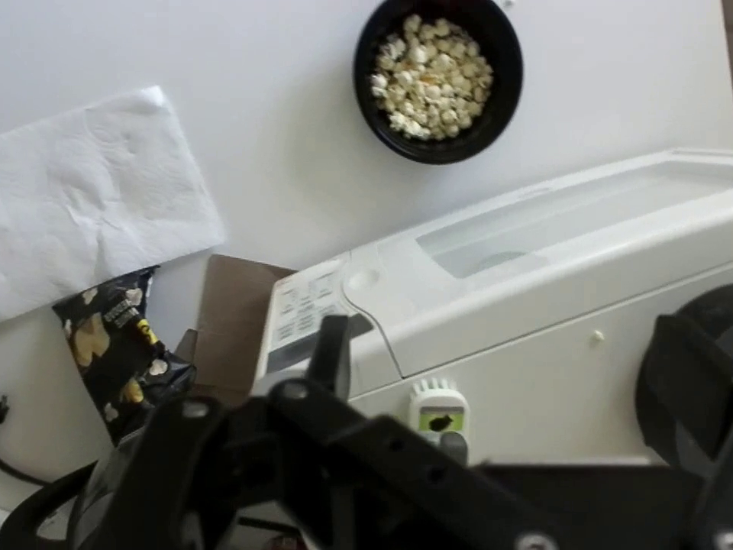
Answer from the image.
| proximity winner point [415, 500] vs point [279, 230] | Point [415, 500]. |
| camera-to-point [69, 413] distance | 68.0 centimeters. |
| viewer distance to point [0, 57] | 59.0 centimeters. |
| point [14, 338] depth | 65.2 centimeters. |
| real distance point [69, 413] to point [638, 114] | 77.1 centimeters. |
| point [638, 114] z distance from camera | 67.0 centimeters. |
